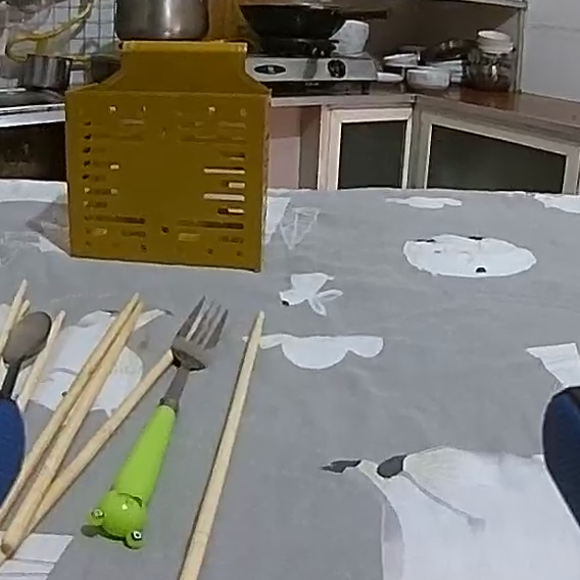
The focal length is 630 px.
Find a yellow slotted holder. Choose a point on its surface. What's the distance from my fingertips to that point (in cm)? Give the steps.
Where the fingertips would meet: at (285, 381), depth ≈ 12.9 cm
Yellow slotted holder: at (166, 180), depth ≈ 45.8 cm
Ahead = object depth − fingertip depth = 45.8 − 12.9 = 32.9 cm
Right of the fingertips ≈ -8.4 cm
Down from the fingertips ≈ -5.7 cm
Total distance = √(ahead² + right² + down²) = √(32.9² + (-8.4)² + (-5.7)²) = 34.4 cm
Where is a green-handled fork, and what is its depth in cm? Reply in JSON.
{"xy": [166, 426], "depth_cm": 26.5}
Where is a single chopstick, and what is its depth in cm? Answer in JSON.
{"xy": [225, 447], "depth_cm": 25.8}
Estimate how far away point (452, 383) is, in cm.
31.8
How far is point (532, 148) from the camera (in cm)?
143.8
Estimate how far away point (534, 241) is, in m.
0.542
